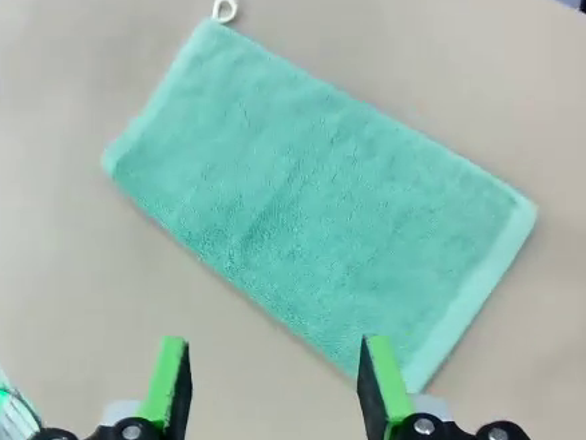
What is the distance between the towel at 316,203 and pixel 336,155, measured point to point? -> Approximately 40 mm.
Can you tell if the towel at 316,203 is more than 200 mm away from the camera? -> Yep.
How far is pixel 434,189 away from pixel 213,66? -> About 223 mm.
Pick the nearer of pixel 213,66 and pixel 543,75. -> That's pixel 543,75.
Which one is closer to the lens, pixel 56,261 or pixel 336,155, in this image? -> pixel 336,155
